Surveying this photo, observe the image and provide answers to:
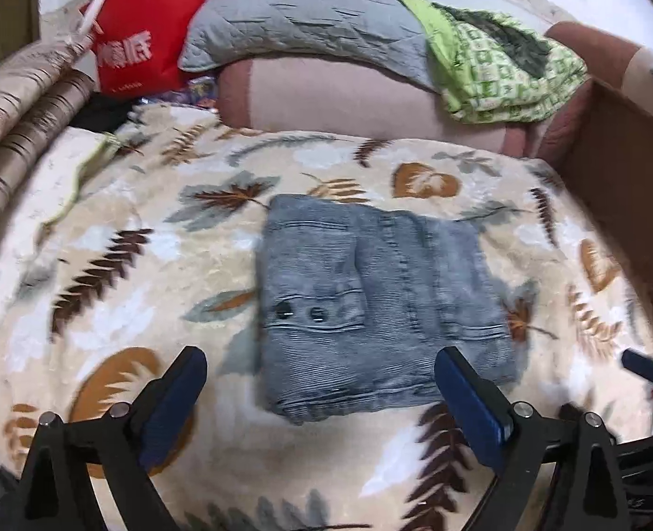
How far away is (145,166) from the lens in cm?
38.3

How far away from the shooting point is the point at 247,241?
0.311 m

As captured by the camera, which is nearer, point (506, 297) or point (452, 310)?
point (452, 310)

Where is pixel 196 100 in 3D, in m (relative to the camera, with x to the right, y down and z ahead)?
(-0.309, -0.396, 0.557)

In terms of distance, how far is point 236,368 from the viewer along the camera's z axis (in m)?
0.215

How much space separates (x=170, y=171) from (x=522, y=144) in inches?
32.85

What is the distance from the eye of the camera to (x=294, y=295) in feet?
0.699

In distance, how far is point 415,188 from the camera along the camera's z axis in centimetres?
43.1

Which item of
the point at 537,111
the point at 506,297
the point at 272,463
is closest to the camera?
the point at 272,463

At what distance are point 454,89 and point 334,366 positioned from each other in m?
0.610

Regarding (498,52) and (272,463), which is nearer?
(272,463)

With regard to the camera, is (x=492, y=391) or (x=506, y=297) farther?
(x=506, y=297)

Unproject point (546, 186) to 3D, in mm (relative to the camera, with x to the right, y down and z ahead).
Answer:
(517, -186, 514)

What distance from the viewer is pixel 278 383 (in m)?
0.176

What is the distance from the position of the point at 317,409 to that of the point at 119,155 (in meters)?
0.604

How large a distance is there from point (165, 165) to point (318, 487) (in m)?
0.503

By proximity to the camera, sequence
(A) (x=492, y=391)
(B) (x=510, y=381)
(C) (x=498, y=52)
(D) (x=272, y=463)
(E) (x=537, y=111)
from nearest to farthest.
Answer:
(A) (x=492, y=391)
(D) (x=272, y=463)
(B) (x=510, y=381)
(C) (x=498, y=52)
(E) (x=537, y=111)

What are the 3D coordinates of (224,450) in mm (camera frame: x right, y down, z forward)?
(-72, 133, 167)

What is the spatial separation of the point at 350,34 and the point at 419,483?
0.706 metres

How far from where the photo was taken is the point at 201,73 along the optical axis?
519 mm

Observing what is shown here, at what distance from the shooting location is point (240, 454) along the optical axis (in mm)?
167

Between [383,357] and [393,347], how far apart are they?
0.039 feet

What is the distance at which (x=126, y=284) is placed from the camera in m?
0.256
